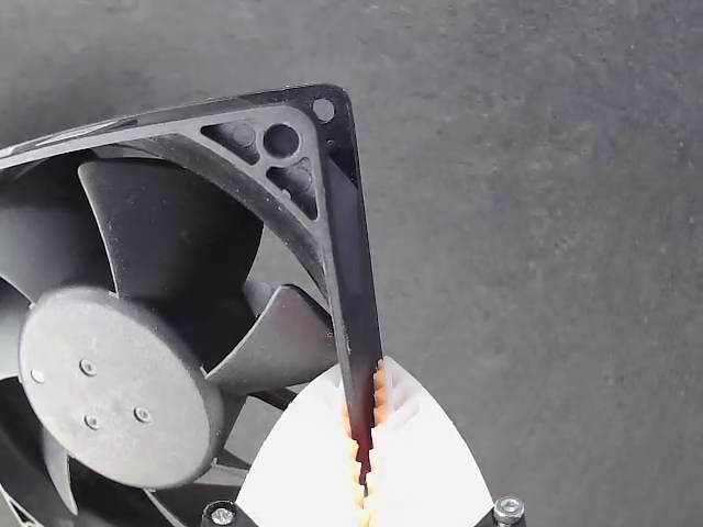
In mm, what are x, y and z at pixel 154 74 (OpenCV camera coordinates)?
(-91, -90, 241)

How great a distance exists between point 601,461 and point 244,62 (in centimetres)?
22.4

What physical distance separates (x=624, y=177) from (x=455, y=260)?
7.3 centimetres

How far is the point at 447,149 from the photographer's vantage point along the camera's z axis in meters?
0.22

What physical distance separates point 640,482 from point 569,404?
5.5cm

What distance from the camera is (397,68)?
215mm

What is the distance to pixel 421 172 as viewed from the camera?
0.728 ft

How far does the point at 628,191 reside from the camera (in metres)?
0.20

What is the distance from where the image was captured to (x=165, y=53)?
238 millimetres

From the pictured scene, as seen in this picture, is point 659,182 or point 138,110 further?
point 138,110

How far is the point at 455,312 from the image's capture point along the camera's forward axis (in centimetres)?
23.1

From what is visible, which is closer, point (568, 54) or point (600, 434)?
point (568, 54)

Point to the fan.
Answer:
(177, 318)

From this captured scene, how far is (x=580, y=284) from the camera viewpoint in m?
0.21

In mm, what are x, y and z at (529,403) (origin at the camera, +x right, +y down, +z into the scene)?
(68, 51, 231)

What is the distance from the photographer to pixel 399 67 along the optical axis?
214 millimetres

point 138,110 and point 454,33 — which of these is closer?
point 454,33

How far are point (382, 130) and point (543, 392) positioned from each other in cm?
12.0
